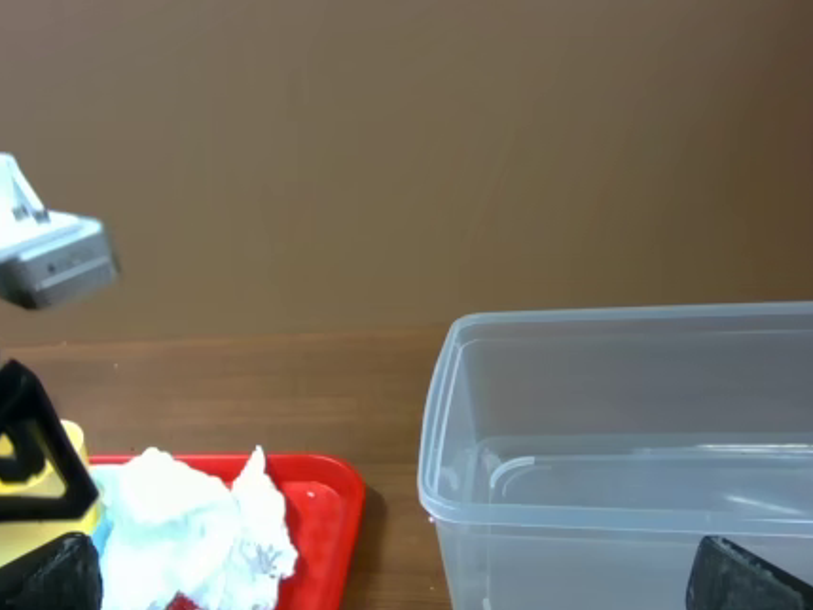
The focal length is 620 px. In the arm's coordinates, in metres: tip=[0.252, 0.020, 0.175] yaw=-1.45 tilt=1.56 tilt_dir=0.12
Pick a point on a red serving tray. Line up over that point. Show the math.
Red serving tray: pixel (317, 482)
Where the gripper would land: below the image
Gap right in the image ≈ -0.072 m
Gap up in the image ≈ 0.263 m
Image right, in the arm's axes = (cos(yaw), sin(yaw)) = (cos(-1.45), sin(-1.45)) = (0.121, -0.993)
Image up, in the arm's axes = (-sin(yaw), cos(yaw)) = (0.993, 0.121)
Move = gap right × image right + gap up × image up = -0.072 × (0.121, -0.993) + 0.263 × (0.993, 0.121) = (0.252, 0.103) m
Target = tip + move = (0.252, 0.020) + (0.252, 0.103) = (0.504, 0.123) m
Distance to move = √(0.252² + 0.103²) = 0.272 m
Lined up before moving (within 0.02 m)? 0.272 ≥ 0.02, so no
